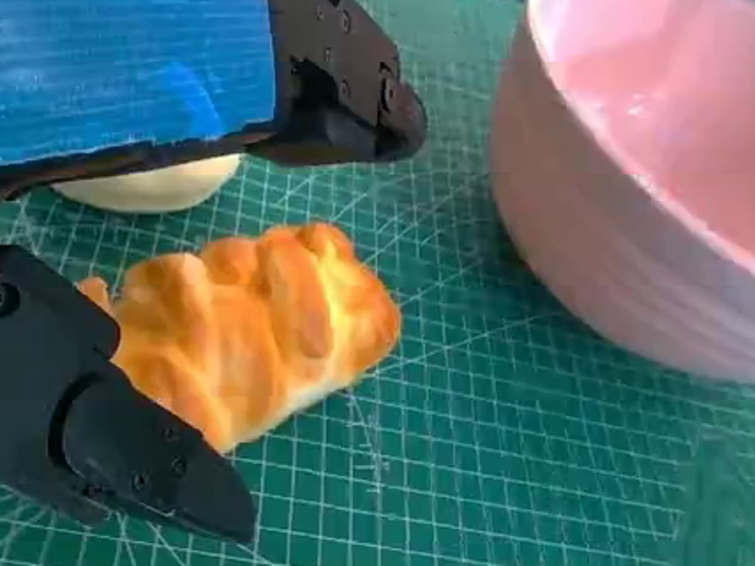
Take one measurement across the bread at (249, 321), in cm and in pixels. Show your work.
Real span ≈ 5.6 cm
Endpoints: (213, 244), (293, 412)
Apparent span = √((293 - 213)² + (412 - 244)²) = 186 px
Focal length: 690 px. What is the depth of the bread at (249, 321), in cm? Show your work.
Distance from the camera = focal length × real span / apparent span = 690 × 5.6 / 186 = 20.8 cm
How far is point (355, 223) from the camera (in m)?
0.291
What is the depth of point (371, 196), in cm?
30.3
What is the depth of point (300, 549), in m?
0.204
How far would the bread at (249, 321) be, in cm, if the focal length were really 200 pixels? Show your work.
Distance from the camera = focal length × real span / apparent span = 200 × 5.6 / 186 = 6.0 cm
